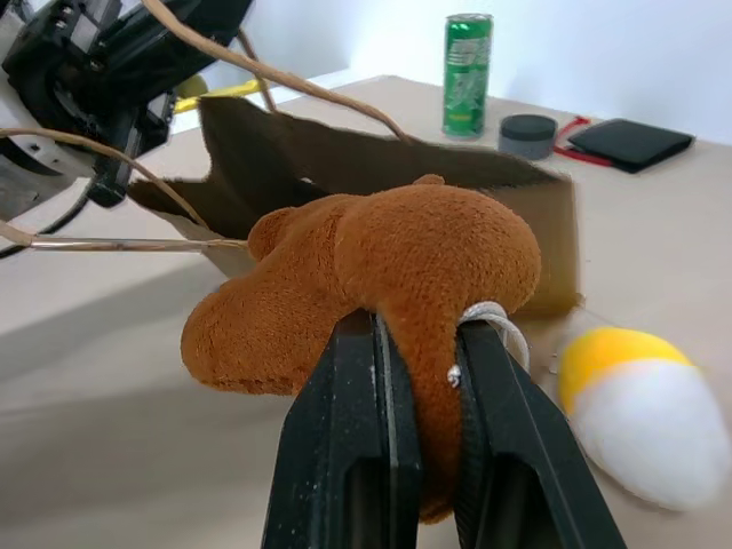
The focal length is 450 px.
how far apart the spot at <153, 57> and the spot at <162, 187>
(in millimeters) 58
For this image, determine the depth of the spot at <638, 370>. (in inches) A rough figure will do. 8
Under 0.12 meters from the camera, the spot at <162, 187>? no
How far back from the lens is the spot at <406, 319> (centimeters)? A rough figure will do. 7
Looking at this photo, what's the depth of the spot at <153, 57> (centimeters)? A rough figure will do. 17
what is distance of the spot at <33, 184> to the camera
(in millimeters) 208
